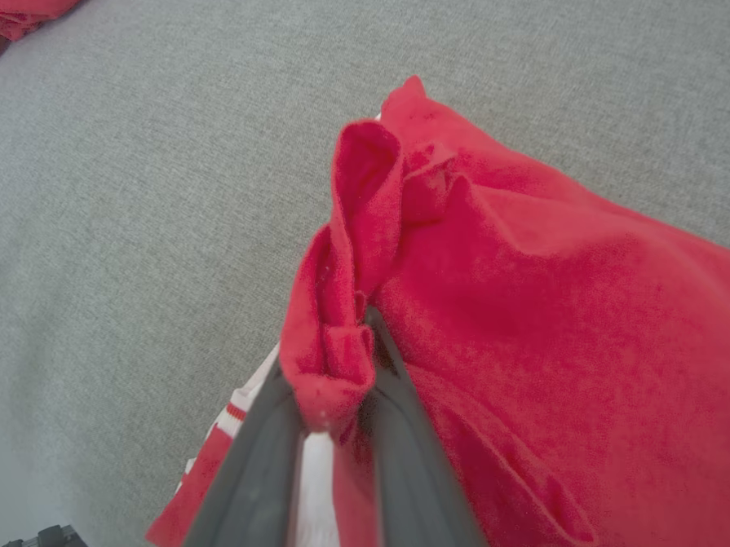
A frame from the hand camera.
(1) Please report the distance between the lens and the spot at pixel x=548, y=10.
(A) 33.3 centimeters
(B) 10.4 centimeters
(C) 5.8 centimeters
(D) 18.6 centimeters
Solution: D
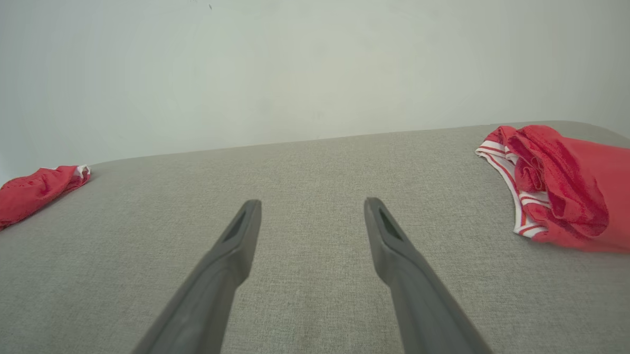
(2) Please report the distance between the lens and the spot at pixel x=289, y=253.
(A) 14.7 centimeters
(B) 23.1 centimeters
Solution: B
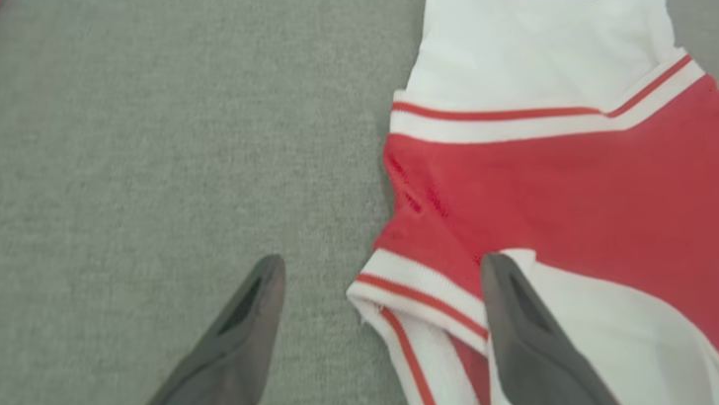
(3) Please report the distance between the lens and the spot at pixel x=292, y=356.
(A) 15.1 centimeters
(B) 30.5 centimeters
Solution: A
